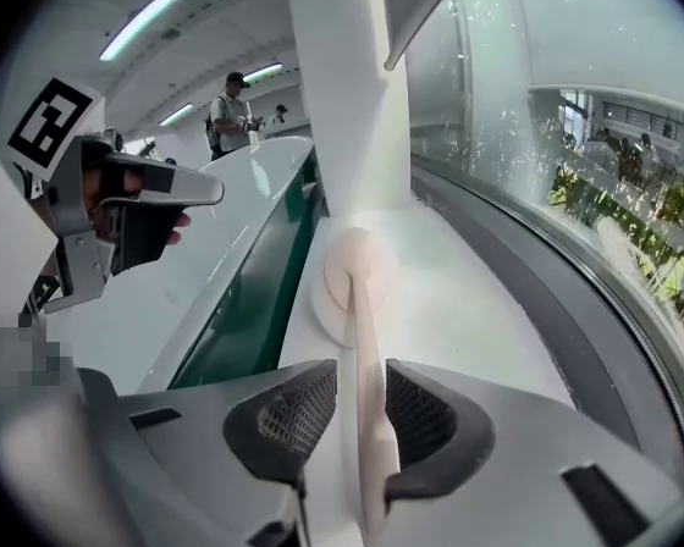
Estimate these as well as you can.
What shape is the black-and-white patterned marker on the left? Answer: Square
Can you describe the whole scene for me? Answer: A gripper with dark textured pads reaches over a white ledge beside a large window, with a pale long-handled object between its jaws. On the left is another gripper-like device with a black-and-white square marker and a hand at it, near a glossy white and green surface. People in caps are in the background under ceiling lights, and greenery shows through the glass.
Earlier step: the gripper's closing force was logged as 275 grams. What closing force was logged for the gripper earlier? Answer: 275 grams
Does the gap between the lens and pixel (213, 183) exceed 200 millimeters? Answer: no
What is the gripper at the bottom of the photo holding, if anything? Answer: It has a long, pale pinkish handle between its jaws, attached to a rounded end.
